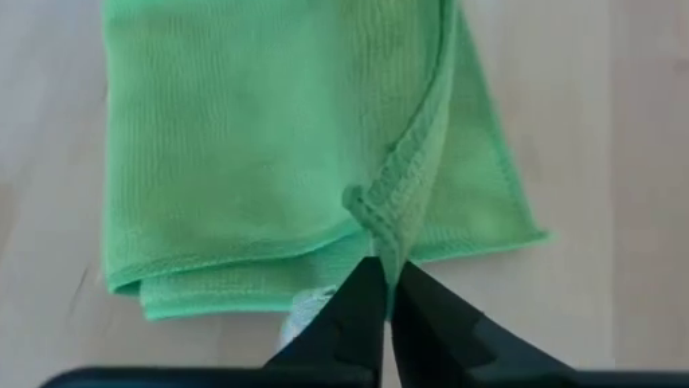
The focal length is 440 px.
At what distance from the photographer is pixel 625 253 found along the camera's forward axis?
0.170 metres

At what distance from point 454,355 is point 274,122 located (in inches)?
5.17

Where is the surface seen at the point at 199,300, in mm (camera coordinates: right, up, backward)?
(-51, -38, -152)

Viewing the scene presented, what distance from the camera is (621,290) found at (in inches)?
6.52

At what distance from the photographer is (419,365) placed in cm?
6.5

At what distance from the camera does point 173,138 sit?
0.567ft

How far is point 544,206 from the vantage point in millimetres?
176

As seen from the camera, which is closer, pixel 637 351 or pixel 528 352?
pixel 528 352

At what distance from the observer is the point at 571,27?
0.204 m

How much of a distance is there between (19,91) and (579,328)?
0.832 ft

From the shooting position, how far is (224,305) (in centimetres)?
15.3

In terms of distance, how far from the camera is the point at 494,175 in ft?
0.575

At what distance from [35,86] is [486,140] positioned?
199 millimetres

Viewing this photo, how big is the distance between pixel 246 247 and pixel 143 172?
0.051 meters

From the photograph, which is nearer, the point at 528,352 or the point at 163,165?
the point at 528,352

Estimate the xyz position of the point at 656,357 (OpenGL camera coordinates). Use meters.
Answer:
(0.114, -0.060, -0.158)

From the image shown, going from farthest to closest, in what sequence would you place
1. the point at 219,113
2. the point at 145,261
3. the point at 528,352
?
the point at 219,113 → the point at 145,261 → the point at 528,352

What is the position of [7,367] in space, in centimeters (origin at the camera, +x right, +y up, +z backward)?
(-12.5, -6.4, -15.5)

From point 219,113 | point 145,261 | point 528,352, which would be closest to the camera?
point 528,352

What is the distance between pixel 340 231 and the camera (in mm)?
155

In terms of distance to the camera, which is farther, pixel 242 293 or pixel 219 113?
pixel 219 113

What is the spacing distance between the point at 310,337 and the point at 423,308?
23mm

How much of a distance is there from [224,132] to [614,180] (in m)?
0.159
